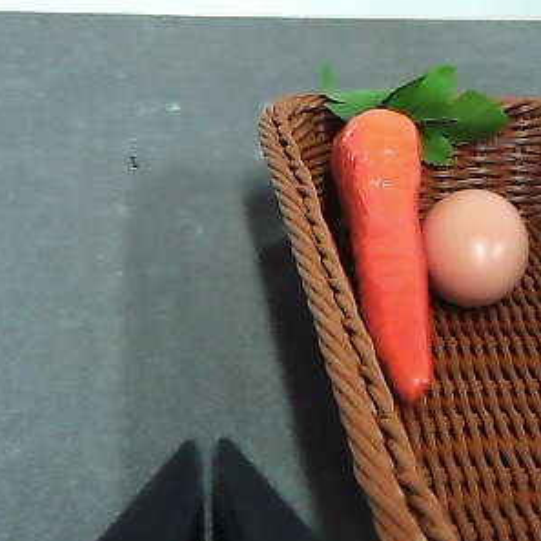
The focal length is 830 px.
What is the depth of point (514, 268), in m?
0.328
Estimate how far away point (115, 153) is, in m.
0.481
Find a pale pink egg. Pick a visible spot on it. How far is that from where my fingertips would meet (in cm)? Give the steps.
Where the fingertips would meet: at (215, 462), depth: about 12.3 cm
Pale pink egg: at (476, 234), depth: about 32.9 cm
Forward = object depth - fingertip depth = 32.9 - 12.3 = 20.6 cm
Right of the fingertips: about 10.5 cm
Down from the fingertips: about -4.1 cm
Total distance = sqrt(forward^2 + right^2 + down^2) = sqrt(20.6^2 + 10.5^2 + (-4.1)^2) = 23.5 cm
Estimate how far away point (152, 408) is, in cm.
30.4
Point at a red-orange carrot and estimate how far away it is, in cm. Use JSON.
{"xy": [379, 144], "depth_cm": 35.0}
